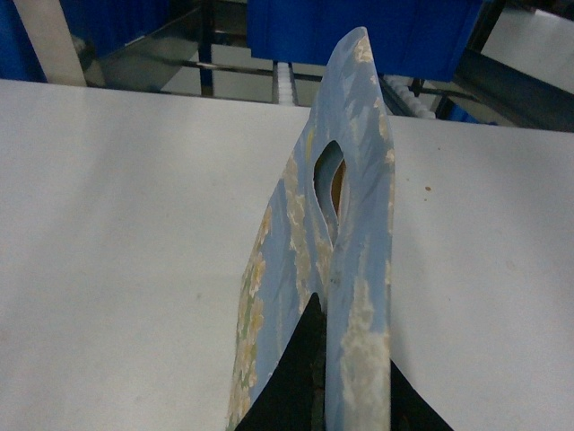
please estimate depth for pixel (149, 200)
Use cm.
26.5 cm

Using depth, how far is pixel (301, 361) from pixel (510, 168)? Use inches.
13.9 in

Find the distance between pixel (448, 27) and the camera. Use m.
0.710 m

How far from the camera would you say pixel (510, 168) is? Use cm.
34.4 cm

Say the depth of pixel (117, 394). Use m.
0.180 m

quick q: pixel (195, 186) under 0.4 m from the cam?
Yes

